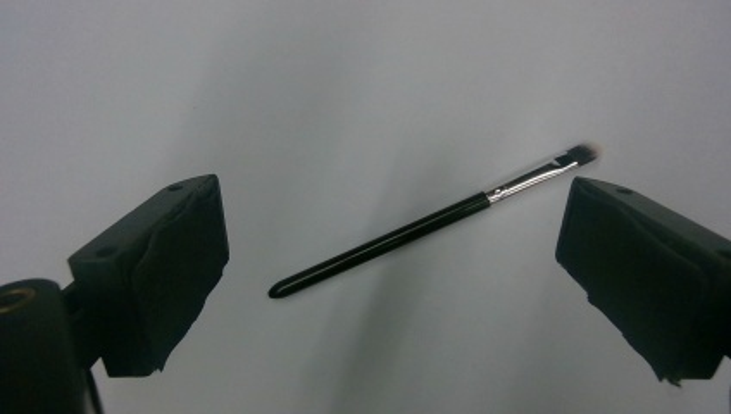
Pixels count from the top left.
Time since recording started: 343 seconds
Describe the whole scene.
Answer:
A slim makeup-style brush with a black handle and a silver ferrule lies diagonally on a plain, pale grey surface. Two dark gripper fingers reach in from the left and right sides. Nothing else is lying on the surface.
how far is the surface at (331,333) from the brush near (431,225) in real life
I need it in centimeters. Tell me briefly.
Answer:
About 6.6cm apart.
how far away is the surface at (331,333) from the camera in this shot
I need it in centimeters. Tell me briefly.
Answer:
The camera is 16.8cm from the surface at (331,333).
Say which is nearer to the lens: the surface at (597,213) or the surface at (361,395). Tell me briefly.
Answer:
The surface at (597,213) is closer.
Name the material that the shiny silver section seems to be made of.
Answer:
Metal
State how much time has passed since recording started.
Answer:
343 seconds
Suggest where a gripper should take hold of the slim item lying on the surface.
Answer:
Around the middle of its handle
